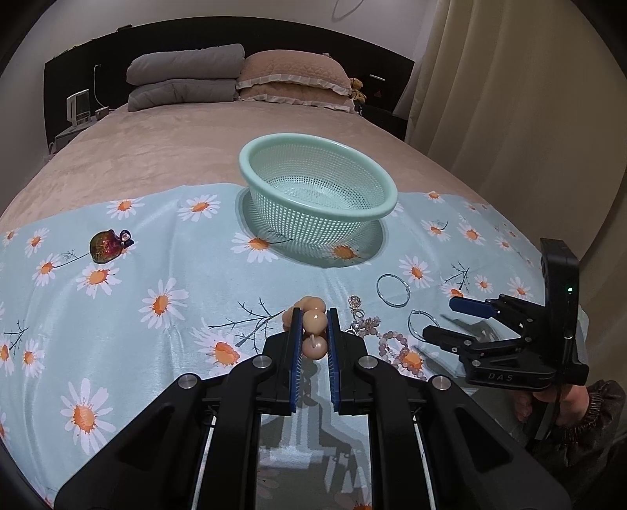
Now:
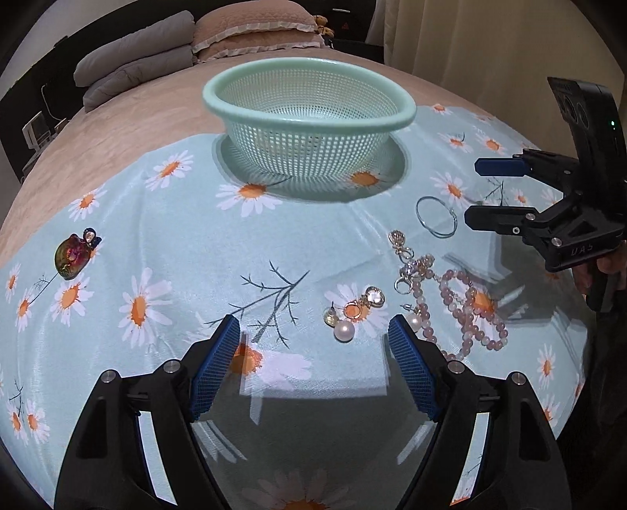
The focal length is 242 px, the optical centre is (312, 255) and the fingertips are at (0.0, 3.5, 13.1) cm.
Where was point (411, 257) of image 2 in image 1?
[361, 317]
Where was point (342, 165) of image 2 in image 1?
[328, 239]
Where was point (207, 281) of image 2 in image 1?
[214, 299]
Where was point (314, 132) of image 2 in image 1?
[312, 214]
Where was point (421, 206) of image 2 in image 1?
[382, 281]
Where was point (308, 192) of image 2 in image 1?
[299, 254]
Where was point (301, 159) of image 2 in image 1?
[299, 229]
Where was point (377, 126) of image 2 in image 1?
[359, 216]
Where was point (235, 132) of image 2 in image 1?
[255, 196]
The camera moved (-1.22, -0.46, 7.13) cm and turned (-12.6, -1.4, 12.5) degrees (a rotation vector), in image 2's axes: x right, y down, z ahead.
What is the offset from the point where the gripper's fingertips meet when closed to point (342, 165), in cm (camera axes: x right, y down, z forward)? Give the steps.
In image 1: (328, 239)
Lens distortion: too large to triangulate
Estimated depth ≈ 19.8 cm
Right of the camera ≈ 2.5 cm
Down from the camera ≈ -7.8 cm
Offset = (right, down, depth) - fingertips = (2.5, -7.8, 19.8) - (0.0, 3.5, 13.1) = (2.5, -11.3, 6.7) cm
Between the fingers? no
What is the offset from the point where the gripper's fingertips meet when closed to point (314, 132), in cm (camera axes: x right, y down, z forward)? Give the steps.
In image 1: (312, 214)
Lens distortion: too large to triangulate
Estimated depth ≈ 14.3 cm
Right of the camera ≈ 0.1 cm
Down from the camera ≈ -8.0 cm
Offset = (right, down, depth) - fingertips = (0.1, -8.0, 14.3) - (0.0, 3.5, 13.1) = (0.1, -11.5, 1.2) cm
Between the fingers? no
